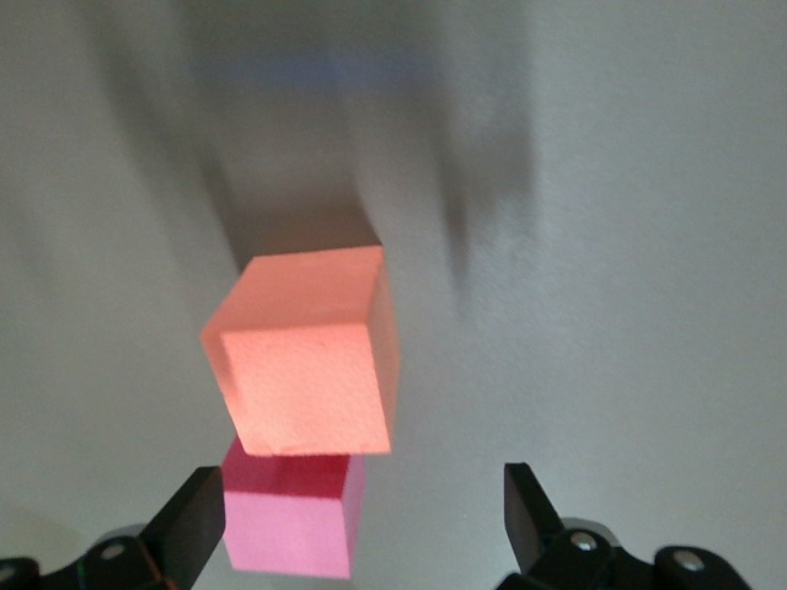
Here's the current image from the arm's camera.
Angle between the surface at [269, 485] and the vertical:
3 deg
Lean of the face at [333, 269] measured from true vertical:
1 deg
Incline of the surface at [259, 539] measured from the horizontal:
1 deg
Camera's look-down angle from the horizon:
60 deg
